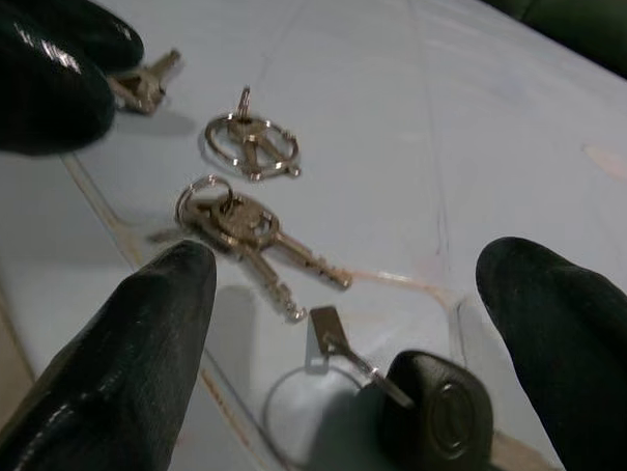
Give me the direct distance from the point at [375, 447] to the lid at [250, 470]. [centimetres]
Not visible.
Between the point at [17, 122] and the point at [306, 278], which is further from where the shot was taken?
point at [306, 278]
